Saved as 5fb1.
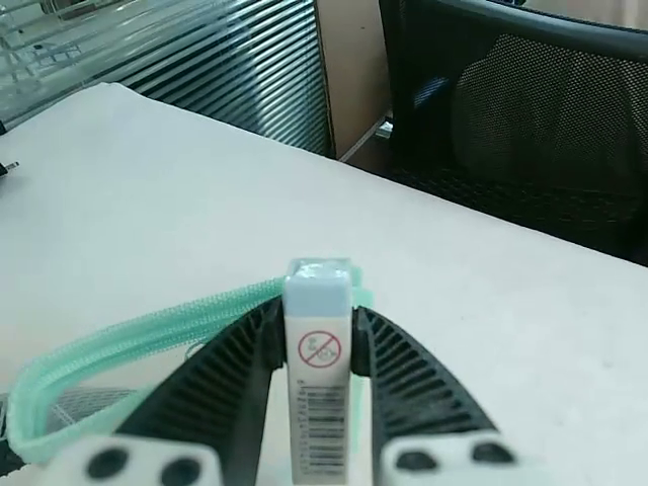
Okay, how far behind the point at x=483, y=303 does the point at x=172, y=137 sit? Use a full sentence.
Subtracting the depth of the point at x=483, y=303 from that of the point at x=172, y=137 gives 185 mm.

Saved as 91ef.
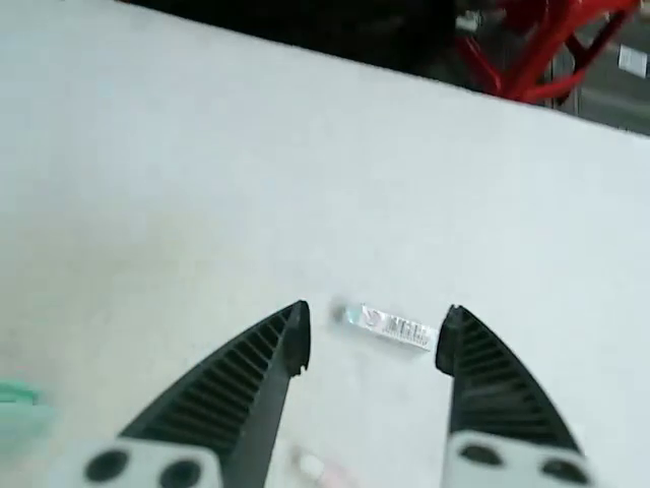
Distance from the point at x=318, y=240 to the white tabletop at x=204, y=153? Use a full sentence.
The estimated distance from the point at x=318, y=240 to the white tabletop at x=204, y=153 is 104 mm.

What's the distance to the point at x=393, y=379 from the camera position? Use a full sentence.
From the viewpoint of this photo, the point at x=393, y=379 is 293 mm away.

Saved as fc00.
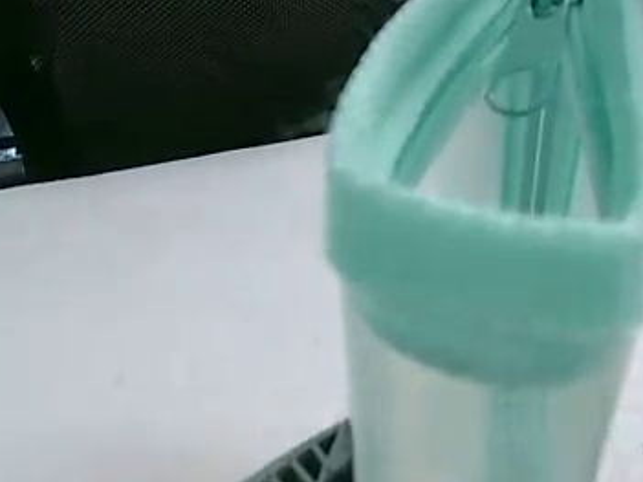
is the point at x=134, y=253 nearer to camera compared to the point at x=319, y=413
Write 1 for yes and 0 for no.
0

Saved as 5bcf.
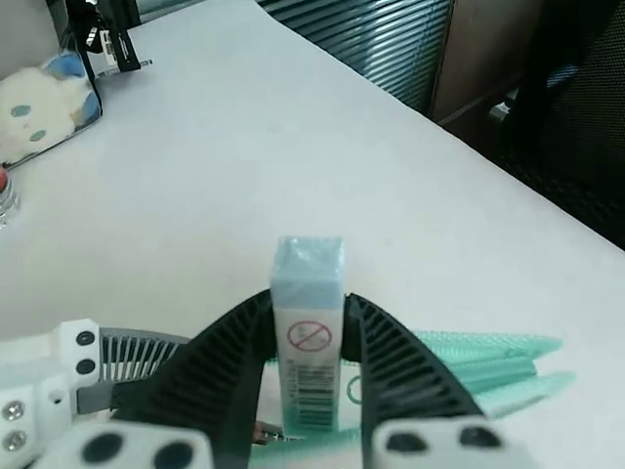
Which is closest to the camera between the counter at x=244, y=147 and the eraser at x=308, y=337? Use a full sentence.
Comparing how far the counter at x=244, y=147 and the eraser at x=308, y=337 are from the camera, the nearer is the eraser.

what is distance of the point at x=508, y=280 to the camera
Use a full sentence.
The picture puts the point at x=508, y=280 at a depth of 400 mm.

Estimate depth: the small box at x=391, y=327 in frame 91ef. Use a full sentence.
In camera coordinates, the small box at x=391, y=327 in frame 91ef has a depth of 289 mm.

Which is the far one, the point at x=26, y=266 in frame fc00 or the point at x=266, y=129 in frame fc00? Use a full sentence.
Of the point at x=26, y=266 in frame fc00 and the point at x=266, y=129 in frame fc00, the one with the larger depth is the point at x=266, y=129 in frame fc00.

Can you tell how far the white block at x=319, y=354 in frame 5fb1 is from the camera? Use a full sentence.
The white block at x=319, y=354 in frame 5fb1 lies at roughly 122 mm from the camera.

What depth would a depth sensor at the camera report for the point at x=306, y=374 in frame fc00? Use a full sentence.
The point at x=306, y=374 in frame fc00 is at a depth of 347 mm.

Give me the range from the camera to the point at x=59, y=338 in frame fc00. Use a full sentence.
The point at x=59, y=338 in frame fc00 appears at a camera distance of 386 mm.

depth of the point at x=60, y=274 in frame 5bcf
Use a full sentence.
The depth of the point at x=60, y=274 in frame 5bcf is 366 mm.

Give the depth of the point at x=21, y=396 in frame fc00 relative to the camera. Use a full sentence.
The point at x=21, y=396 in frame fc00 lies at roughly 358 mm from the camera.

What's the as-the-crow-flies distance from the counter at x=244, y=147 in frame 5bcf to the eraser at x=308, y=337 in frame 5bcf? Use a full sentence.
Going straight from the counter at x=244, y=147 in frame 5bcf to the eraser at x=308, y=337 in frame 5bcf covers 383 mm.

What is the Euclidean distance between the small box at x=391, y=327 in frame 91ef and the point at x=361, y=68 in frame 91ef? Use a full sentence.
Measured in 3D, the distance from the small box at x=391, y=327 in frame 91ef to the point at x=361, y=68 in frame 91ef is 221 mm.

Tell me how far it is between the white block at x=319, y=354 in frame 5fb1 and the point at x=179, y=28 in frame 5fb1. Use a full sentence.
The real-world distance between the white block at x=319, y=354 in frame 5fb1 and the point at x=179, y=28 in frame 5fb1 is approximately 915 mm.

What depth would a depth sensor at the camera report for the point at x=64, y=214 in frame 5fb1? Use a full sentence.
Along the camera's viewing axis, the point at x=64, y=214 in frame 5fb1 is 495 mm out.

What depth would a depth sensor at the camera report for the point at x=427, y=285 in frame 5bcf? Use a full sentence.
Measured from the camera, the point at x=427, y=285 in frame 5bcf is 389 mm away.

